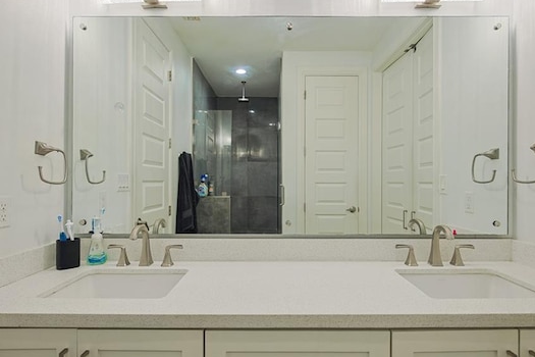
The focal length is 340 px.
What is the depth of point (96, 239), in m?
1.471
